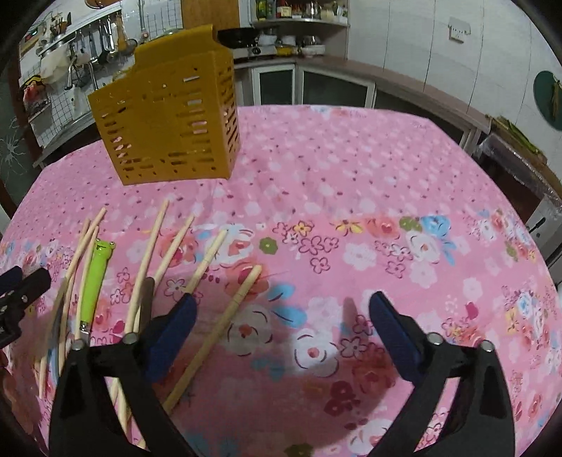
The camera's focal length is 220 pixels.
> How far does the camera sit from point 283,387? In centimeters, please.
10.0
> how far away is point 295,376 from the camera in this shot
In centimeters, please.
10.4
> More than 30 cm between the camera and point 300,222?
no
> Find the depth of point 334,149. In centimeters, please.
25.1
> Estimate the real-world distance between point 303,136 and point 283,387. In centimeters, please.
27.9
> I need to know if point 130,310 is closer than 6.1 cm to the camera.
no
